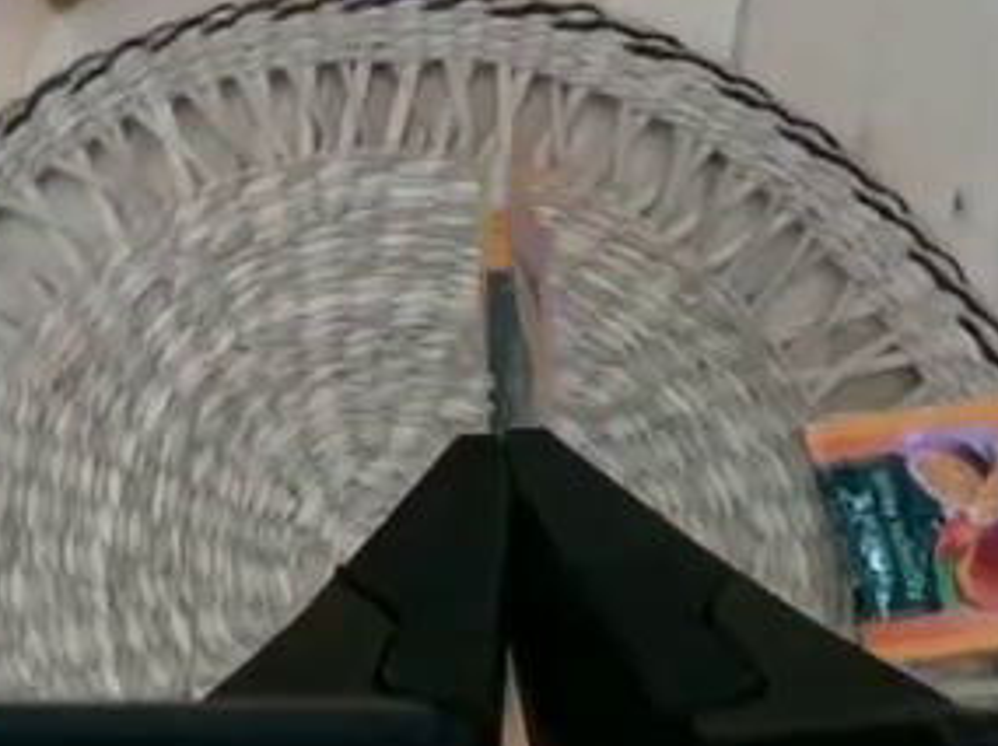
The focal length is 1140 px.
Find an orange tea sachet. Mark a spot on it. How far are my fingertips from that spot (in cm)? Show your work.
Where the fingertips would meet: pixel (511, 489), depth ≈ 11.0 cm
Orange tea sachet: pixel (964, 485), depth ≈ 30.7 cm
Ahead = object depth - fingertip depth = 30.7 - 11.0 = 19.7 cm
Right of the fingertips ≈ 14.1 cm
Down from the fingertips ≈ 3.4 cm
Total distance = sqrt(ahead^2 + right^2 + down^2) = sqrt(19.7^2 + 14.1^2 + 3.4^2) = 24.5 cm
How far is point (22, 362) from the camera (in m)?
0.33
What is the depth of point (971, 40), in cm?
36.9
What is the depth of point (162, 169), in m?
0.35
